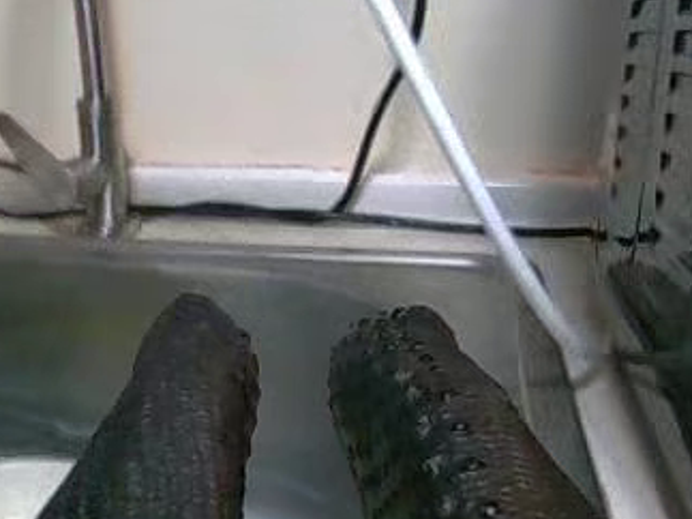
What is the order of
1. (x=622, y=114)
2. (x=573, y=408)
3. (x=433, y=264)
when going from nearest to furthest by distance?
(x=573, y=408) → (x=622, y=114) → (x=433, y=264)

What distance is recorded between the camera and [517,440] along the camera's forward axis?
7.4cm

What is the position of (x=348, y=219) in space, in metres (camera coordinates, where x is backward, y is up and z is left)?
(-0.557, 0.026, 0.000)

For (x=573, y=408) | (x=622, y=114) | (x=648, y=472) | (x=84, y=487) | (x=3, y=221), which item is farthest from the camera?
(x=3, y=221)

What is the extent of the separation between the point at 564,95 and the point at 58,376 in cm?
35.2

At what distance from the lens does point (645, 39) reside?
0.35 metres

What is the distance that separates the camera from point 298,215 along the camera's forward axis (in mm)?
562

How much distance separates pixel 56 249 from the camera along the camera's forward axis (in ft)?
1.70

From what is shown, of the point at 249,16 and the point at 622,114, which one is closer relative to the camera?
the point at 622,114

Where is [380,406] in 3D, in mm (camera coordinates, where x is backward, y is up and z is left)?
(-85, -14, -3)

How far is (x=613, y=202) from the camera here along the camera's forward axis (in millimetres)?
400

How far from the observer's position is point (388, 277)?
474 mm

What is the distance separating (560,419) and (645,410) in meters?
0.03

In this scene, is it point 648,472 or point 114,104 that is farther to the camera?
point 114,104

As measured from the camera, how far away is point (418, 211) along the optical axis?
1.828 ft

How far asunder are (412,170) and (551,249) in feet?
0.34

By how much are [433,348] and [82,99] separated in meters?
0.47

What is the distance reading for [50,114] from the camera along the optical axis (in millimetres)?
590

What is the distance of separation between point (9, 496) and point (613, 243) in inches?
14.29

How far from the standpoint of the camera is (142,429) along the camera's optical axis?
6.9 centimetres

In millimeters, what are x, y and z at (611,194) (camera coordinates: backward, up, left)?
(-407, 30, -119)

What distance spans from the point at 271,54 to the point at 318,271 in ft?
0.52

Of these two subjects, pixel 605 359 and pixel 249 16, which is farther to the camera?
pixel 249 16
